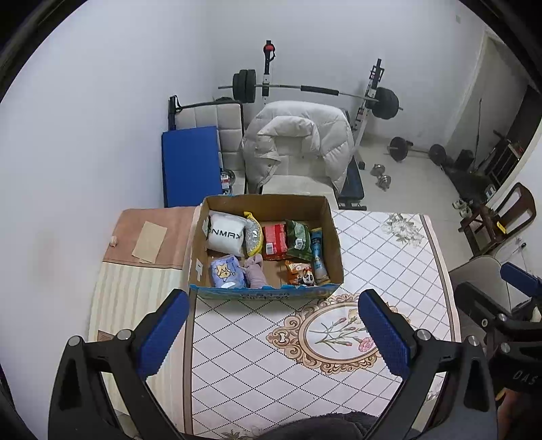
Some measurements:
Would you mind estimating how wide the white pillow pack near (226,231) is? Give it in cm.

Approx. 9.1 cm

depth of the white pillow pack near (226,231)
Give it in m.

Approx. 0.516 m

